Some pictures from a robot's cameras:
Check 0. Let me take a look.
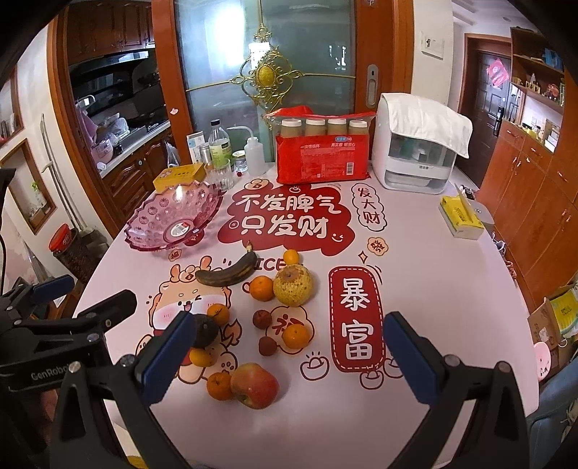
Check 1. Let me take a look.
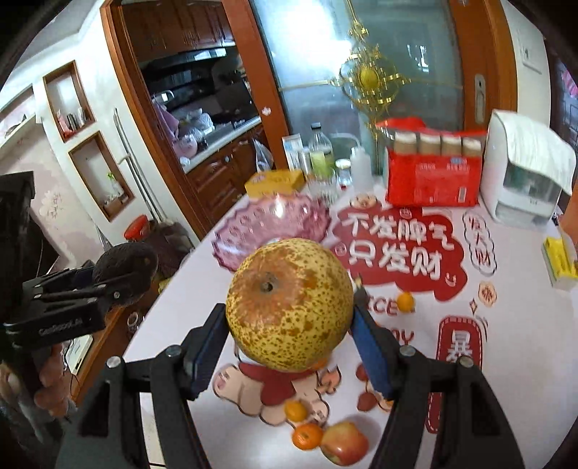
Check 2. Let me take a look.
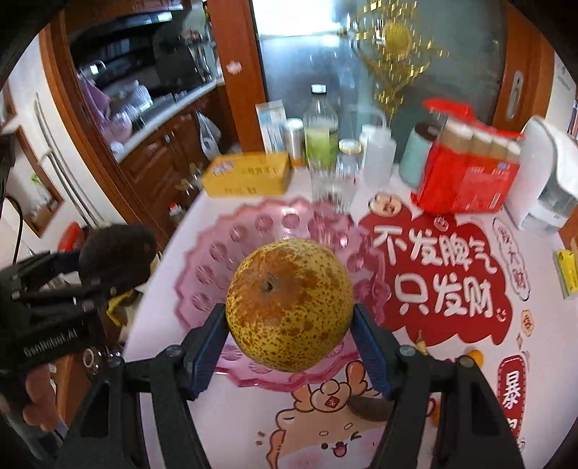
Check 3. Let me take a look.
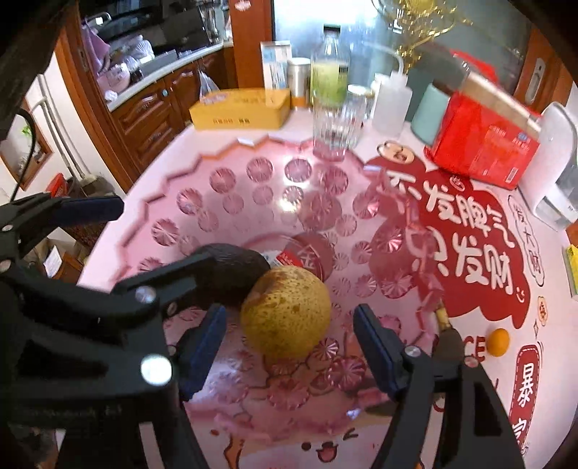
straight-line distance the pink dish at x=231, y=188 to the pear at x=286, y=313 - 16.0 cm
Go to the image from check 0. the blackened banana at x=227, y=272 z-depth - 40.5 cm
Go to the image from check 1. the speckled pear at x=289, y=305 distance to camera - 8.8 cm
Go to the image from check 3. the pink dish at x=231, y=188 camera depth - 23.5 cm
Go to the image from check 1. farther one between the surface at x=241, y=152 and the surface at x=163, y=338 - the surface at x=241, y=152
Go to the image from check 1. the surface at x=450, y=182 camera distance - 43.9 cm
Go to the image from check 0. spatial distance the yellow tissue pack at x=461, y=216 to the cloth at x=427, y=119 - 27.5 cm
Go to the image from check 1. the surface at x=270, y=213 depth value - 55.8 cm
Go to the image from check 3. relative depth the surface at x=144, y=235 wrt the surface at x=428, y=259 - 2.7 cm
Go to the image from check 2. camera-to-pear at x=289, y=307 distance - 8.8 cm
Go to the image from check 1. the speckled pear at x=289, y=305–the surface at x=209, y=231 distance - 150.4 cm
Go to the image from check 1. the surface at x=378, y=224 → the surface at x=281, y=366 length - 49.1 cm
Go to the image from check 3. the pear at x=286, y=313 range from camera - 13.6 cm
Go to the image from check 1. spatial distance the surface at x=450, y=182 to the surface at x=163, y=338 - 79.5 cm
